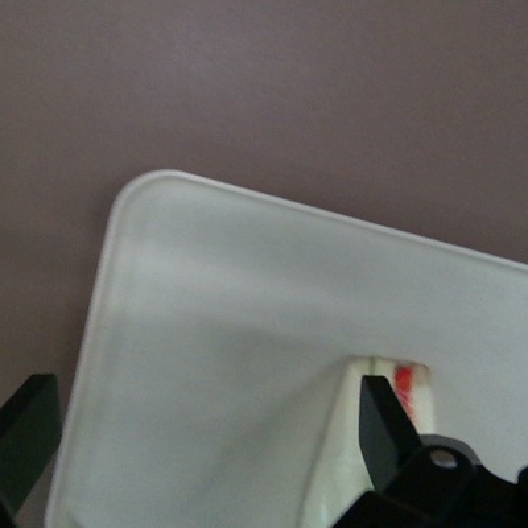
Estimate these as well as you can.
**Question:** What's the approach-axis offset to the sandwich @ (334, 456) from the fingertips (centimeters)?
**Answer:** 13.6 cm

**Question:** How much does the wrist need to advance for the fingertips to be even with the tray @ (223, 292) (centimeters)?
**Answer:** 13.7 cm

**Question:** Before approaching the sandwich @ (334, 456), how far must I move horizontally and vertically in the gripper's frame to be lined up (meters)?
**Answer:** 0.065 m right, 0.120 m down

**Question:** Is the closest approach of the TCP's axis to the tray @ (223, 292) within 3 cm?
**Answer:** yes

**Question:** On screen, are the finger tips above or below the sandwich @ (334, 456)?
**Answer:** above

